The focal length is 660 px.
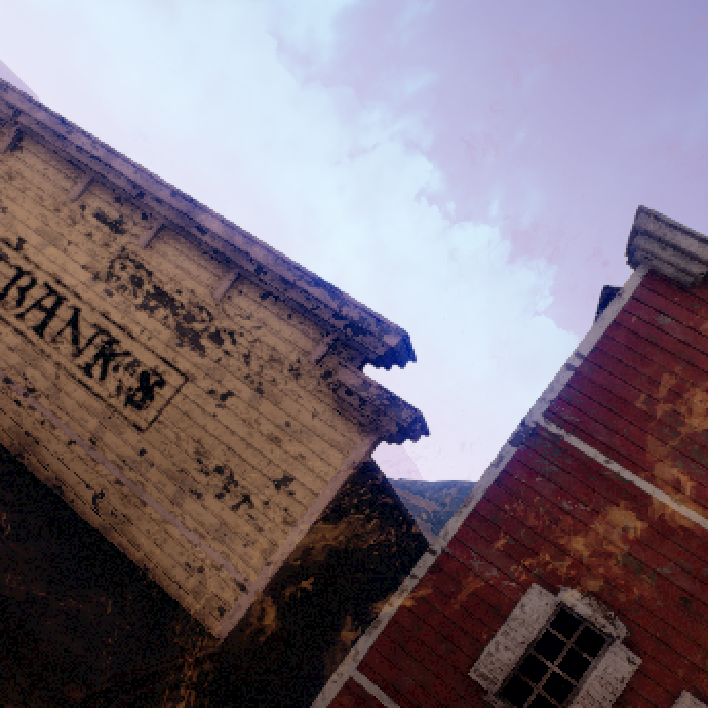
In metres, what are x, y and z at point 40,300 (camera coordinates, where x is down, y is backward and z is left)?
(-0.73, -10.94, 4.95)

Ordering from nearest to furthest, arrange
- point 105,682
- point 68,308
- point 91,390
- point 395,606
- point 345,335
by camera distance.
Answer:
1. point 105,682
2. point 395,606
3. point 345,335
4. point 91,390
5. point 68,308

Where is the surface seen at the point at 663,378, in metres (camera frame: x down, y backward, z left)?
(0.36, -8.32, -3.98)

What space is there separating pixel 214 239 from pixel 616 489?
6.79 meters

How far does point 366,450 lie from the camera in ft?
28.4

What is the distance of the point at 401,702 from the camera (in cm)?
732

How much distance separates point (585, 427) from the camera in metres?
8.27

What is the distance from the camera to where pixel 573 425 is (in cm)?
832

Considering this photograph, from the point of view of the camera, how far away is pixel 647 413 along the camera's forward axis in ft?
26.8

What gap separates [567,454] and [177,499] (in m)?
5.28

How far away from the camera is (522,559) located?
7.73 meters

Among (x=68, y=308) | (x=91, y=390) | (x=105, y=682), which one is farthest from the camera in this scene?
(x=68, y=308)

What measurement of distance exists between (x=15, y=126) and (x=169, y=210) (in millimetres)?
3812

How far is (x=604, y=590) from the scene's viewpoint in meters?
7.37

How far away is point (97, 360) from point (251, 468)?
3.13 meters

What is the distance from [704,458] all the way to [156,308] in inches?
314

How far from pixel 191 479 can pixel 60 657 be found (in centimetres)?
329

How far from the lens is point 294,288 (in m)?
9.74

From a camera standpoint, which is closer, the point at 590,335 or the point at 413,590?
the point at 413,590

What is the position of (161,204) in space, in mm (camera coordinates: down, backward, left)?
(-2195, -10930, 2969)

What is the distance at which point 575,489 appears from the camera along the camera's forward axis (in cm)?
795

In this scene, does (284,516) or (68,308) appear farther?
(68,308)
